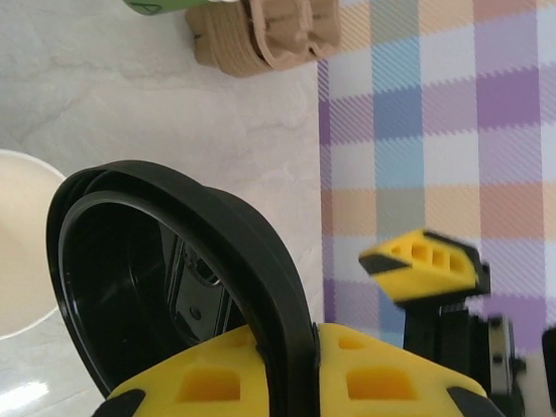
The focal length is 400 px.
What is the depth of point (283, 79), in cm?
60.5
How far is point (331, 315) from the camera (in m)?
0.780
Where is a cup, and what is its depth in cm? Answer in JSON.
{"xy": [15, 184], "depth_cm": 21.3}
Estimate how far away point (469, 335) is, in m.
0.228
